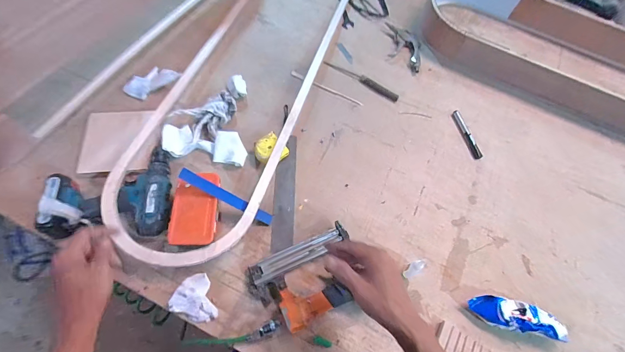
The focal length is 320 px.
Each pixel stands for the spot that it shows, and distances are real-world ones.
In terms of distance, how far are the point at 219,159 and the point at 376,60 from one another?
521 millimetres

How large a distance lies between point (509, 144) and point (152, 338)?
1.365 meters

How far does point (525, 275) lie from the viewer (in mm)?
652

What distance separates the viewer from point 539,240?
0.677 metres

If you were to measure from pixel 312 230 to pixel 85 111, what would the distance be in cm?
58.3

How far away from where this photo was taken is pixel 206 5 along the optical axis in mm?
907

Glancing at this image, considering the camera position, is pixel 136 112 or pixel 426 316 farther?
pixel 136 112

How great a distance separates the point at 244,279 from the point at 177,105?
0.428 m

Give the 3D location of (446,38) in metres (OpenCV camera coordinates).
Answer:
(0.367, -0.377, 0.866)

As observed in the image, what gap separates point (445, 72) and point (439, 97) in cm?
9.7

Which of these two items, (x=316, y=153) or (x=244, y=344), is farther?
(x=316, y=153)

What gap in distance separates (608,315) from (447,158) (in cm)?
44.2

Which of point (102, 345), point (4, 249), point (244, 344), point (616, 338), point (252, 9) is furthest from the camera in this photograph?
point (4, 249)

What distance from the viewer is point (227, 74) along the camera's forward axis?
820 millimetres

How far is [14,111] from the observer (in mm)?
615

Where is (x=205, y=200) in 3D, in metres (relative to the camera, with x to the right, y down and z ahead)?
(-0.201, 0.047, 0.593)

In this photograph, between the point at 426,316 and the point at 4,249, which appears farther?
the point at 4,249

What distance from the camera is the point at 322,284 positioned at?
60.8 cm

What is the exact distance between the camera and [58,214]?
56.4 centimetres

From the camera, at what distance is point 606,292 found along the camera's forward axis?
65.9 cm

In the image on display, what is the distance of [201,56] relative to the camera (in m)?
0.763

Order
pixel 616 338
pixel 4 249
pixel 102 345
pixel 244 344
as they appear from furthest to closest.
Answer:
pixel 4 249 > pixel 102 345 > pixel 616 338 > pixel 244 344

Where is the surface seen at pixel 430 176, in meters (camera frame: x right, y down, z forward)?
(0.277, 0.002, 0.742)
